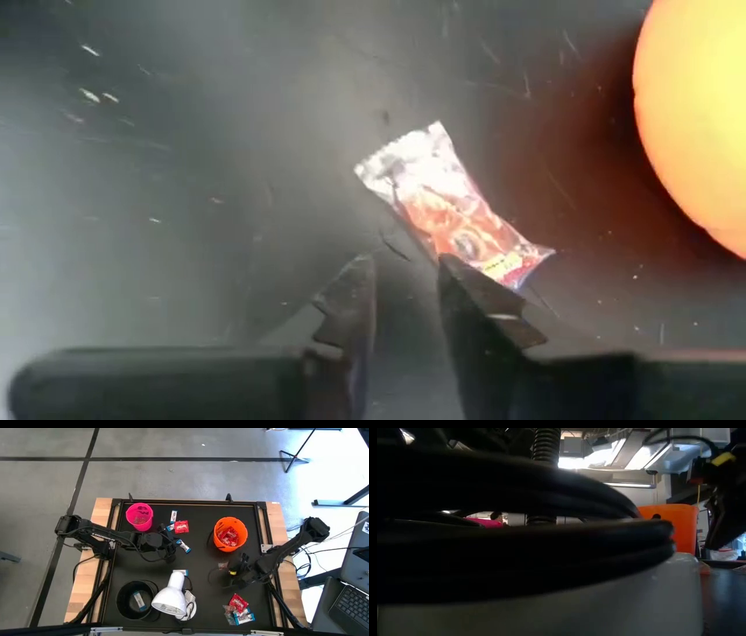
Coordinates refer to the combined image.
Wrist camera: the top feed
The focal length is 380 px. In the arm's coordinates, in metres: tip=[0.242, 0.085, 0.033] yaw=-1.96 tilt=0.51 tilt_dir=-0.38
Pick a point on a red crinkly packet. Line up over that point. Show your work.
Red crinkly packet: at (449, 222)
Where the gripper would land: (399, 269)
Gap right in the picture ≈ 0.021 m
Gap up in the picture ≈ 0.018 m
Picture right, in the arm's axes = (cos(yaw), sin(yaw)) = (cos(-1.96), sin(-1.96)) = (-0.379, -0.925)
Picture up, in the arm's axes = (-sin(yaw), cos(yaw)) = (0.925, -0.379)
Move = gap right · picture right + gap up · picture up = 0.021 · (-0.379, -0.925) + 0.018 · (0.925, -0.379) = (0.009, -0.026) m
Goal = tip + move = (0.242, 0.085) + (0.009, -0.026) = (0.251, 0.059) m
Distance to move = √(0.009² + (-0.026)²) = 0.028 m
Lined up already (within 0.02 m)? 0.028 ≥ 0.02, so no
